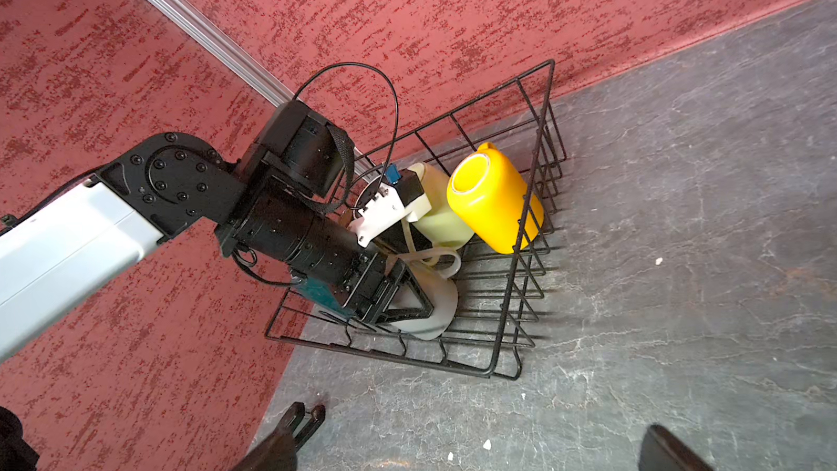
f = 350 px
The gripper backs away from the dish rack near (481,345) by moving to the left.
Seen from the camera, the offset of the dish rack near (481,345) from the glossy yellow mug near (487,187) is 0.00 m left, 0.17 m down and 0.06 m forward.
